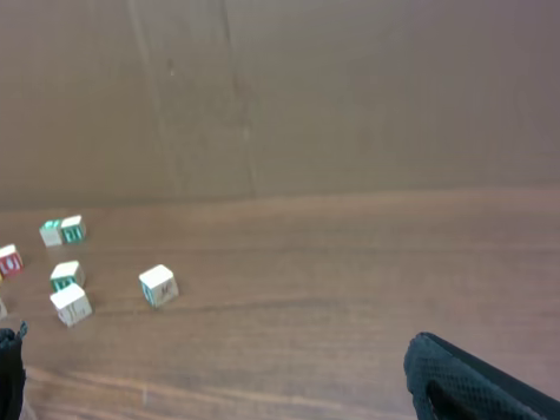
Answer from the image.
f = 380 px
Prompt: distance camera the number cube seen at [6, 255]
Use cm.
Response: 54.7 centimeters

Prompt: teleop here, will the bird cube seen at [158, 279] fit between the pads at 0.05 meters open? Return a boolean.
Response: true

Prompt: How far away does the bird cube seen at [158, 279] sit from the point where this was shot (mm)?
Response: 419 millimeters

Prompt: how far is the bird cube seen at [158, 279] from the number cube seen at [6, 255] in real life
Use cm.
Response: 27.4 centimeters

